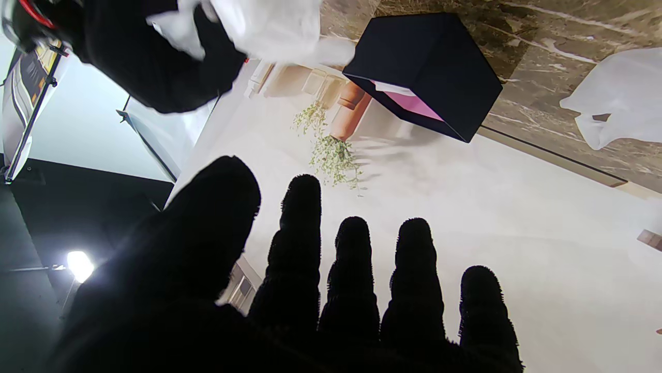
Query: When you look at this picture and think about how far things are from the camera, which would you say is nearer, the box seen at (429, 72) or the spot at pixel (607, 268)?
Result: the box seen at (429, 72)
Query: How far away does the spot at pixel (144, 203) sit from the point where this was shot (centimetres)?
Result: 285.8 centimetres
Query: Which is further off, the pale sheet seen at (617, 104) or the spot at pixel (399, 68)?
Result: the spot at pixel (399, 68)
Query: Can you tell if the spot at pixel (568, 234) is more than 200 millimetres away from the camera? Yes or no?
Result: yes
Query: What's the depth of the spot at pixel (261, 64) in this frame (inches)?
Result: 39.9 inches
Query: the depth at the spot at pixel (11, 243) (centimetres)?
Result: 202.2 centimetres
